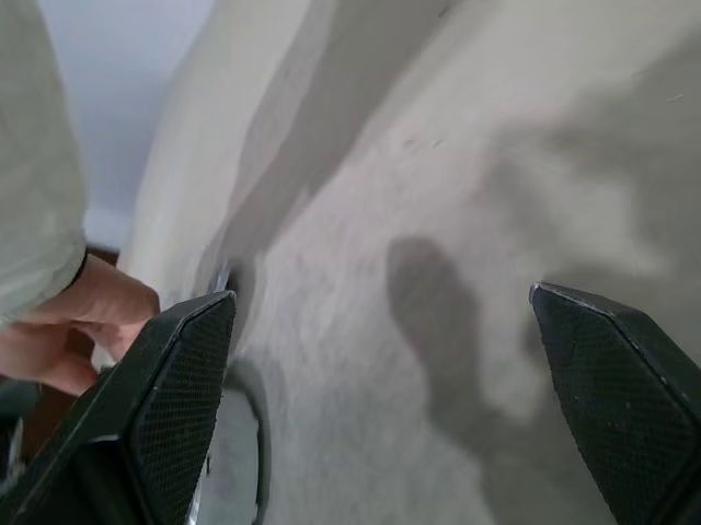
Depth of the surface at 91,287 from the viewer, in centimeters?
22.8 centimeters
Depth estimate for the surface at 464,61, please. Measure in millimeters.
160 millimeters
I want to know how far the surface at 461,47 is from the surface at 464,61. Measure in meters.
0.008 meters
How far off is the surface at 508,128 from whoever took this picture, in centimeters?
13.3 centimeters
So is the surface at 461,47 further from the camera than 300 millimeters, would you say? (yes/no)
no
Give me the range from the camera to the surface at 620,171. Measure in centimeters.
10.3 centimeters
